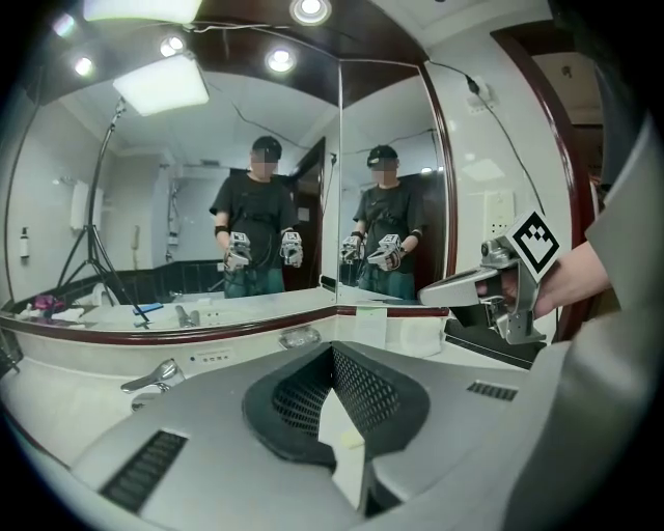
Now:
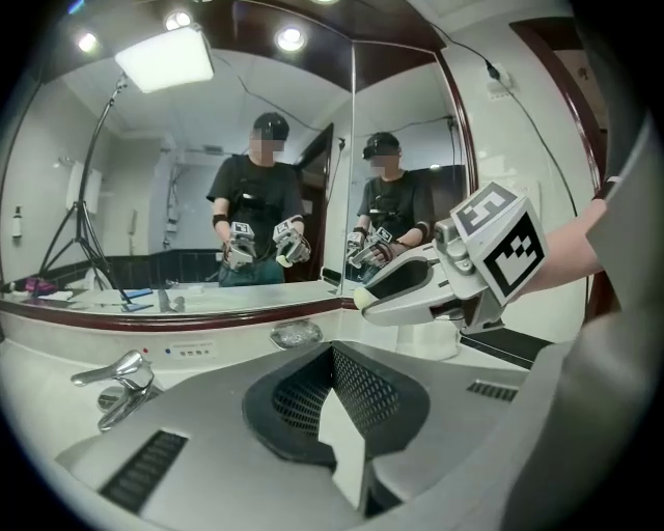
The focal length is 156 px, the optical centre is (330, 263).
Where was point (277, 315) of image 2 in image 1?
[283, 324]
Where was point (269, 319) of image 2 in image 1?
[277, 327]
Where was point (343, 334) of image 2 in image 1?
[340, 336]
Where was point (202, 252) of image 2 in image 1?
[204, 263]
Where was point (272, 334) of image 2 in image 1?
[280, 339]
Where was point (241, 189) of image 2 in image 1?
[241, 202]
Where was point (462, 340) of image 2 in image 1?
[447, 339]
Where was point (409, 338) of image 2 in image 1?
[396, 337]
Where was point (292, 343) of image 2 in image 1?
[296, 346]
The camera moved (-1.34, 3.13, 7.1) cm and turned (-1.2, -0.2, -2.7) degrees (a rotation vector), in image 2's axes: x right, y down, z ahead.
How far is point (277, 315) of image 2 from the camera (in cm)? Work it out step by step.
Same point in image 1: (283, 324)
Lens distortion: small
Corrected for the turn = (283, 324) rotated by (1.2, 0.2, 2.7) degrees = (281, 318)
Parallax in x = 281 − 277 = 4 px, too small to triangulate
Depth ≈ 32.4 cm
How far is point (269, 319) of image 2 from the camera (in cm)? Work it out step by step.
Same point in image 1: (277, 327)
Lens distortion: small
Corrected for the turn = (277, 327) rotated by (1.2, 0.2, 2.7) degrees = (275, 321)
Parallax in x = 275 − 269 = 6 px, too small to triangulate
Depth ≈ 31.4 cm
